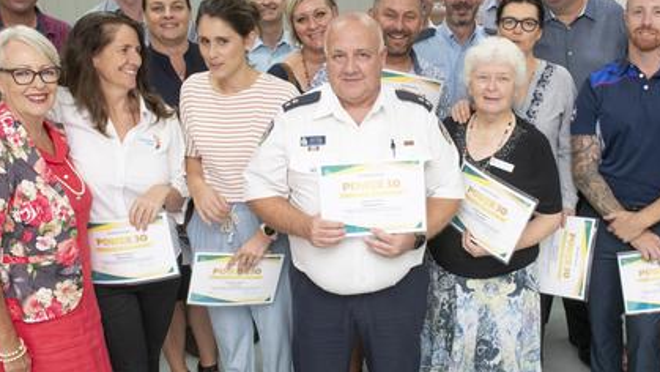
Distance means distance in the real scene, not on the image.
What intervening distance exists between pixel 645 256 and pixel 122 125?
1.87 metres

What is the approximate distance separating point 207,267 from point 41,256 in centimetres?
67

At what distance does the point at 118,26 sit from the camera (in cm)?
195

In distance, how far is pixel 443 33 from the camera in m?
2.95

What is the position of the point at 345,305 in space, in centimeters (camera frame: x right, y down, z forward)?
(5, 37, 203)

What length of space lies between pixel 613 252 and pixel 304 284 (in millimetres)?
1194

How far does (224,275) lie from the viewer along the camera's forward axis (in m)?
2.32

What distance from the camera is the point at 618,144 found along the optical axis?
2285 mm

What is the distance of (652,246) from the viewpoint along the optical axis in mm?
2291

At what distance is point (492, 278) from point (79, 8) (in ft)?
16.3

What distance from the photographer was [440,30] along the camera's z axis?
2954mm

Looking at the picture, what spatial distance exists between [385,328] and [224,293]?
630 mm

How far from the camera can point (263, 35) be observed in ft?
10.4

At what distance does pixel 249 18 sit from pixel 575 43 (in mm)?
1560

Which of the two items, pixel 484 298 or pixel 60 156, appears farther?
pixel 484 298

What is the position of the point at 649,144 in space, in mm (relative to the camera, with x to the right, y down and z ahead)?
(1135, -148, 2228)

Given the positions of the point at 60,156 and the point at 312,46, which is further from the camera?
the point at 312,46

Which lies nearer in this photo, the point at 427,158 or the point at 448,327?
the point at 427,158

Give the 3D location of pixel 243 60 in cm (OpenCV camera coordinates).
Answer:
(-30, -43, 219)

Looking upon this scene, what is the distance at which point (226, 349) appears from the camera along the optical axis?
2.54m

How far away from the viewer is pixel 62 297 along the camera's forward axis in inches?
70.8
